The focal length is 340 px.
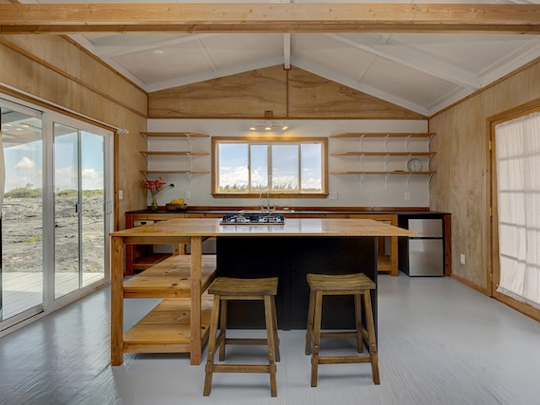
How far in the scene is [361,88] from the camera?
5.52 meters

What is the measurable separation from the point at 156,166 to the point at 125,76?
1.46 metres

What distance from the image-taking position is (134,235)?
2205 millimetres

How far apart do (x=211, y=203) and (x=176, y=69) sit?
2126 mm

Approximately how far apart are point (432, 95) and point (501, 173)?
1.79 m

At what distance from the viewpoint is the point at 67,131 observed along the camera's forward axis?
11.7 ft

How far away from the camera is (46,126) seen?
10.5ft

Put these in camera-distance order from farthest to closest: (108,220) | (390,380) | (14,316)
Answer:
(108,220) > (14,316) > (390,380)

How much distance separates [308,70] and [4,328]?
16.6 feet

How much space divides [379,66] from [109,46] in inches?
136

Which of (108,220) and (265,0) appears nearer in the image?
(265,0)

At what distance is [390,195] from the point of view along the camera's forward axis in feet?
18.4

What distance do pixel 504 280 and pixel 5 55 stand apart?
5.12 m

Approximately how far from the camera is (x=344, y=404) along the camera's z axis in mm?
1897

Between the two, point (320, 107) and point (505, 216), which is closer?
point (505, 216)

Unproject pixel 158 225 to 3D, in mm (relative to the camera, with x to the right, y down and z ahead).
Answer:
(-932, 190, 2817)

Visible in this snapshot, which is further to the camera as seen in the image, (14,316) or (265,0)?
(265,0)

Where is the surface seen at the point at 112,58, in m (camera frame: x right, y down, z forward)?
(-2.00, -1.83, 4.25)

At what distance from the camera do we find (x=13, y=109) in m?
2.86

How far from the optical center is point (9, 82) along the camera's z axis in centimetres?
269

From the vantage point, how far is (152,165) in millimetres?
5549

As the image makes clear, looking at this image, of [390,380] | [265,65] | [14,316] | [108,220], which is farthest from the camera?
[265,65]

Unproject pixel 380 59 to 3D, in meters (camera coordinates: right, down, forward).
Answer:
(1.43, -1.87, 4.47)
